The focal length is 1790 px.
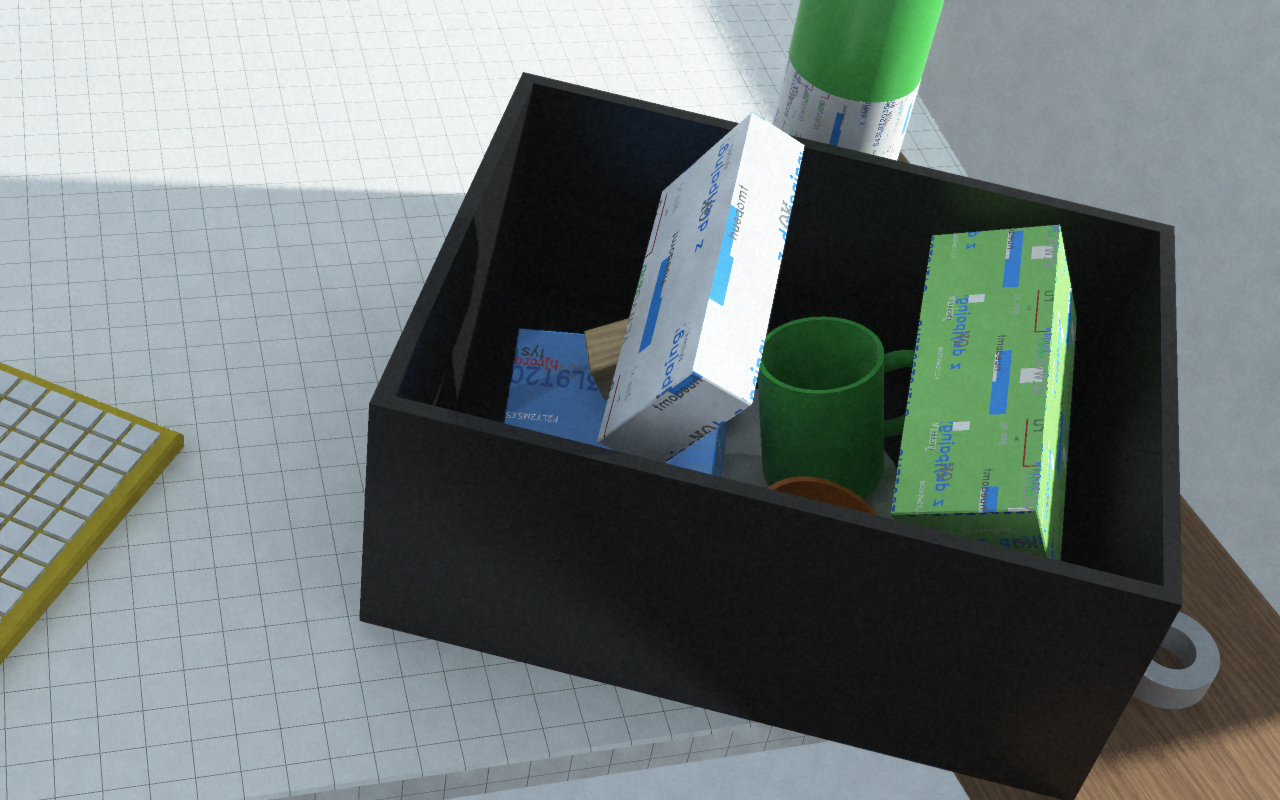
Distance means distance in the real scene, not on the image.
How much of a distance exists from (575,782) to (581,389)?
1.14 m

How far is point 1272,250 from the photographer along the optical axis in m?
1.59

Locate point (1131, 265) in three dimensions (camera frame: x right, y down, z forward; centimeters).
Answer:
(29.6, -8.1, 107.6)

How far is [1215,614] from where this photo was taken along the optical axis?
1076 mm

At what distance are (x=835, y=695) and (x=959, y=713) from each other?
65mm

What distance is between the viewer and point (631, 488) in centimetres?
87.0

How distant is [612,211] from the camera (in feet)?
3.70

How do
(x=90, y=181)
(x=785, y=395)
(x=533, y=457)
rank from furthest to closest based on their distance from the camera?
1. (x=90, y=181)
2. (x=785, y=395)
3. (x=533, y=457)

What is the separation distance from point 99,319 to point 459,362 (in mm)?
246

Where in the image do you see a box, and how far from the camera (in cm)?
(991, 391), 93.7 cm

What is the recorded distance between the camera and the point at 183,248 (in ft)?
3.88

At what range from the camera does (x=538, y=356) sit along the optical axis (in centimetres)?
100.8

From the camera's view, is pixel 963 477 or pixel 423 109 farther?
pixel 423 109

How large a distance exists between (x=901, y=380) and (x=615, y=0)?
0.47m

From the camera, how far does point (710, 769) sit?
2.08 meters

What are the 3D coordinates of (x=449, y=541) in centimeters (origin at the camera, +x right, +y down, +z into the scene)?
(-9.8, 7.3, 92.4)

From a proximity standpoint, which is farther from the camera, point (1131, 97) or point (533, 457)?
point (1131, 97)

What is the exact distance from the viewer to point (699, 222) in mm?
946
